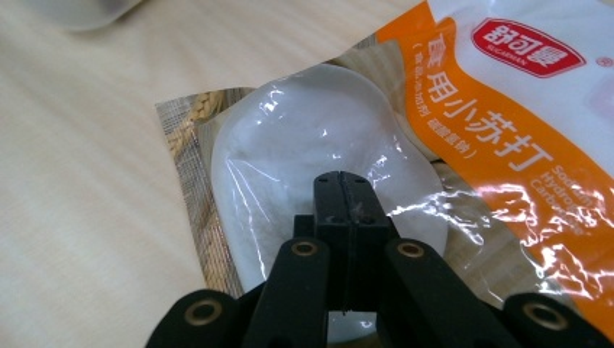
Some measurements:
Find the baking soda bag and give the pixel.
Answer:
column 404, row 167
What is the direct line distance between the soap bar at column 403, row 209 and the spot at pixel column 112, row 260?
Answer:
I don't see any soap bar in this image.
